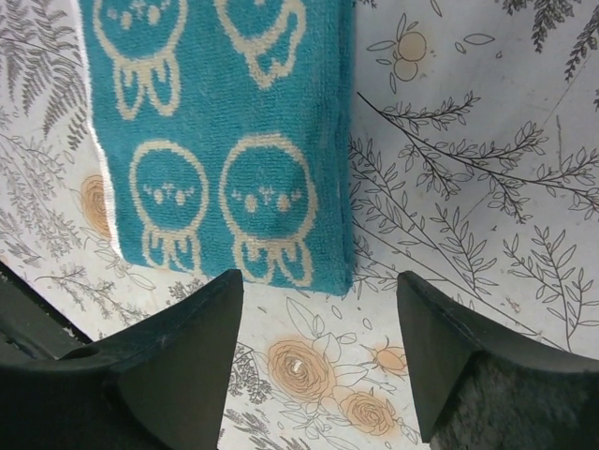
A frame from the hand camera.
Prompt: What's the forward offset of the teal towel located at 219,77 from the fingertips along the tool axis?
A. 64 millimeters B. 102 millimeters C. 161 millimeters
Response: A

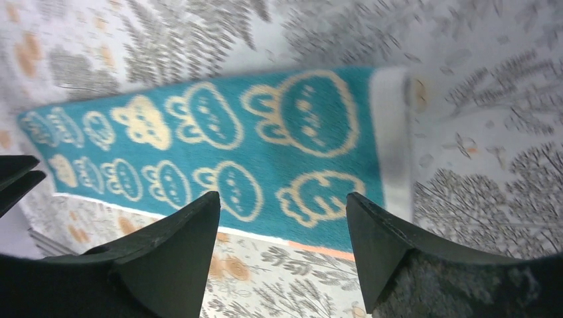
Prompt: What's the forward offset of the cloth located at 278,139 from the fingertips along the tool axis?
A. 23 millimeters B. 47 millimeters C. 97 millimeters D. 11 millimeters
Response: B

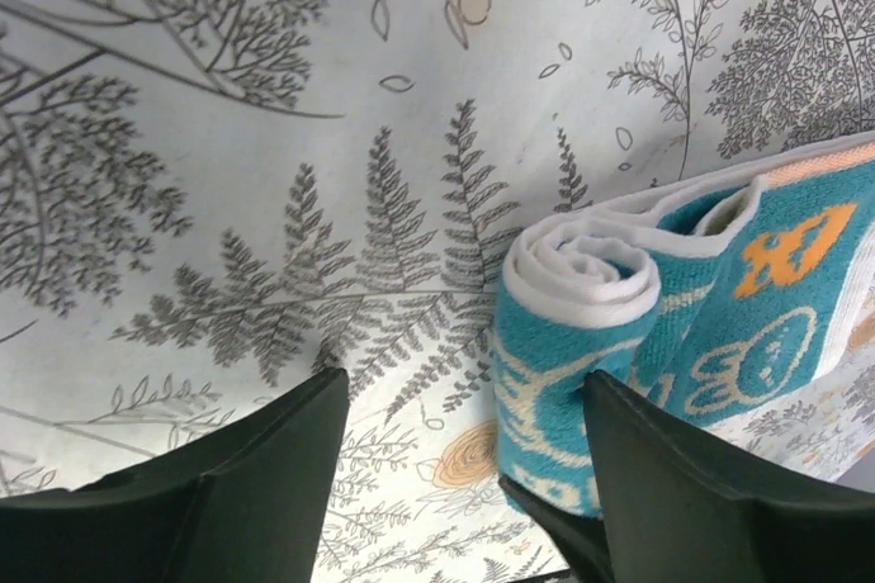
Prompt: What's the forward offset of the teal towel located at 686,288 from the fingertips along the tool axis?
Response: 21 millimeters

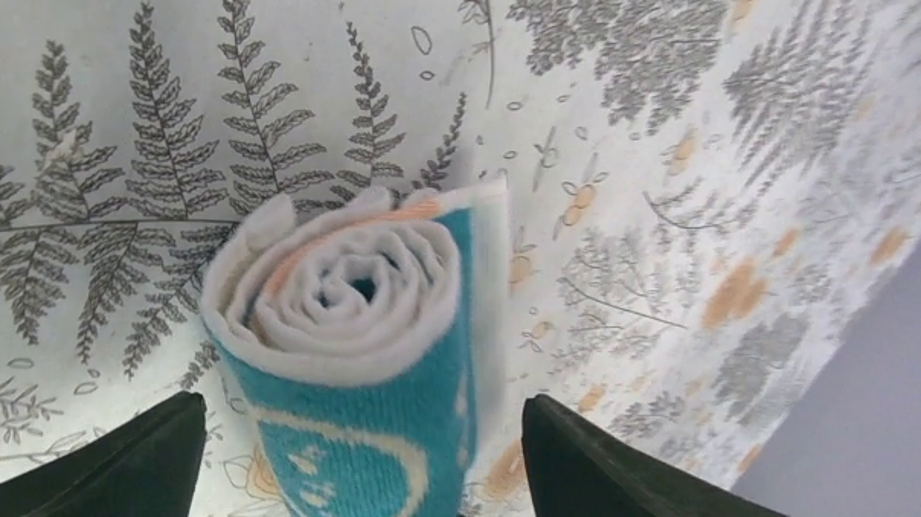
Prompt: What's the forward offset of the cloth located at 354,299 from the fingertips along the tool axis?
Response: 13 millimeters

